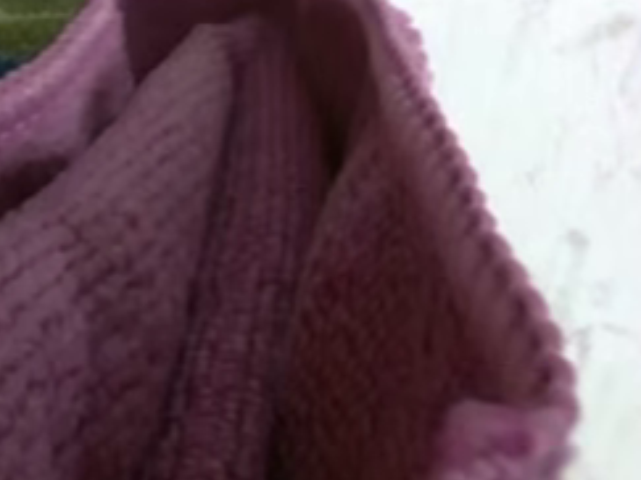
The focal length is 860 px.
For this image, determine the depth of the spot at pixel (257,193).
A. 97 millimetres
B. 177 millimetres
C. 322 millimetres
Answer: A.
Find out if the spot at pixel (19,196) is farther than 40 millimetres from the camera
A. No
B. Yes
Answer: B.
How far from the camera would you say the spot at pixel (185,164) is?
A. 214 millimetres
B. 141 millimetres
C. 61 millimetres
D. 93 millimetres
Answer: D.
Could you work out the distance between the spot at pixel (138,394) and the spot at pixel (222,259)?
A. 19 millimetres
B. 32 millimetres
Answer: A.
